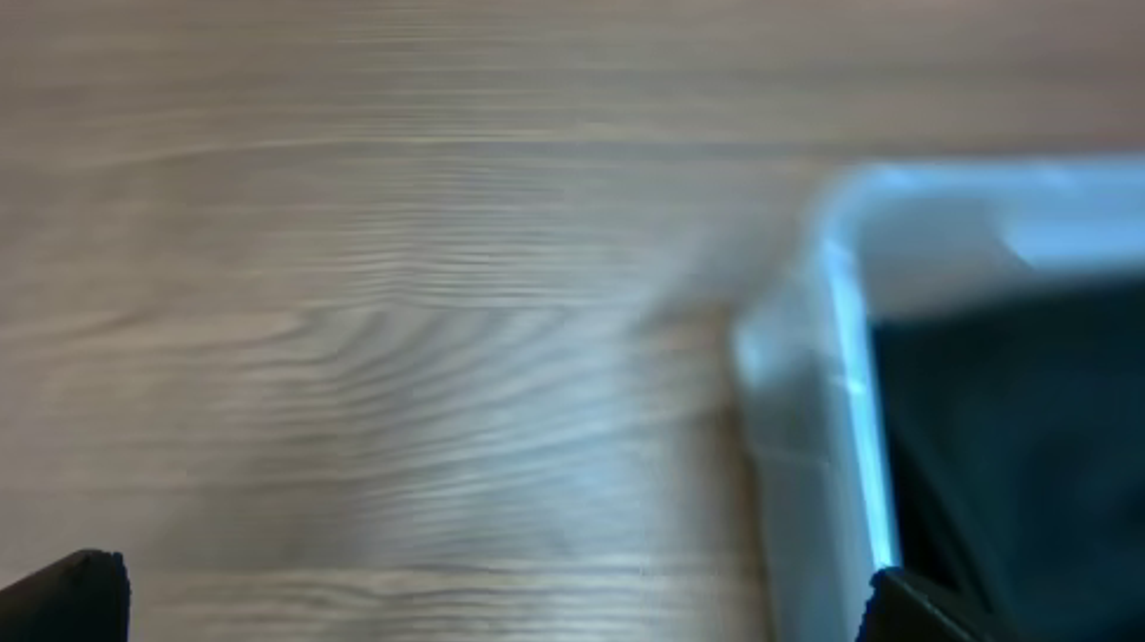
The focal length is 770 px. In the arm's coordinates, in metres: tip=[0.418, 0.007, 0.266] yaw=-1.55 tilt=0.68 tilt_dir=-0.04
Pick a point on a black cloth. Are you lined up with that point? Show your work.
Black cloth: at (1063, 400)
Going straight down, the gripper lands at: (455, 521)
Offset right in the picture ≈ 0.202 m
Offset up in the picture ≈ 0.046 m
Picture right, in the arm's axes = (cos(yaw), sin(yaw)) = (cos(-1.55), sin(-1.55)) = (0.021, -1.000)
Picture up, in the arm's axes = (-sin(yaw), cos(yaw)) = (1.000, 0.021)
Move = offset right × picture right + offset up × picture up = 0.202 × (0.021, -1.000) + 0.046 × (1.000, 0.021) = (0.050, -0.201) m
Goal = tip + move = (0.418, 0.007) + (0.050, -0.201) = (0.468, -0.194) m
Length of the move = √(0.050² + (-0.201)²) = 0.207 m
Lined up (within 0.02 m)? 0.207 ≥ 0.02, so no
